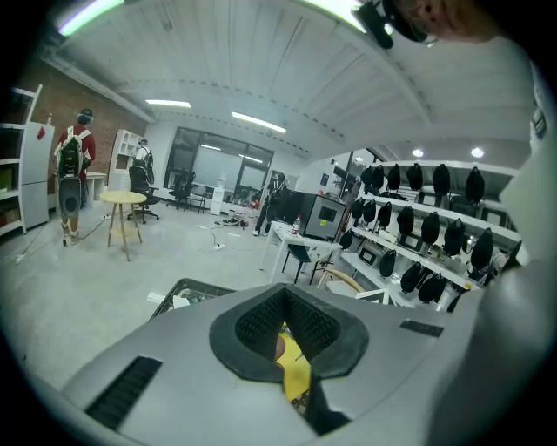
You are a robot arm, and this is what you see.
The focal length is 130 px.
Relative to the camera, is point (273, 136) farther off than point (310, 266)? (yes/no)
Yes.
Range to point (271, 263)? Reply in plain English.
Depth: 2.11 m.
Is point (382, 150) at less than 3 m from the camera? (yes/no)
No.
